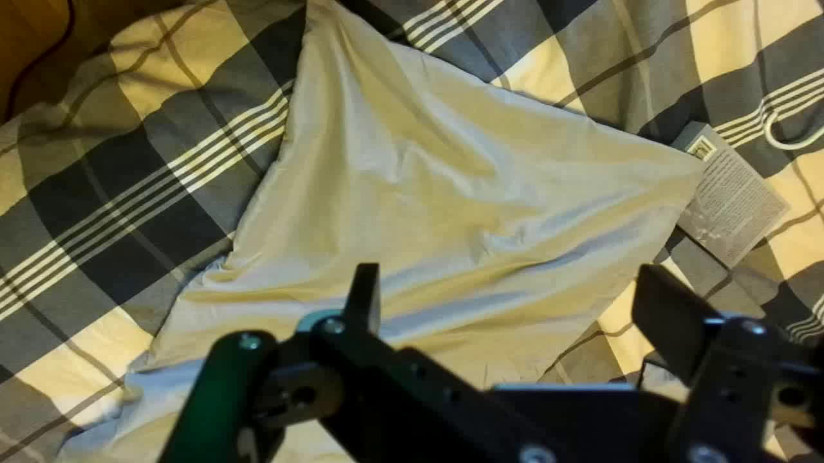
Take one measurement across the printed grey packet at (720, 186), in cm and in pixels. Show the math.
Actual size ≈ 11.2 cm
Edge pixels: (679, 228), (746, 161)
Size in the image = √((746 − 679)² + (228 − 161)²) = 95 px
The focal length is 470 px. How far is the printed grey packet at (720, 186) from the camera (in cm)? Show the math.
Depth = focal length × actual size ÷ size in the image = 470 × 11.2 ÷ 95 = 55.4 cm
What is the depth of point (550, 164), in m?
0.56
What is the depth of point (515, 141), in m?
0.54
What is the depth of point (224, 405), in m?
0.09
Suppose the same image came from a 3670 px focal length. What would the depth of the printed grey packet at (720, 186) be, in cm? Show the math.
Depth = focal length × actual size ÷ size in the image = 3670 × 11.2 ÷ 95 = 432.7 cm
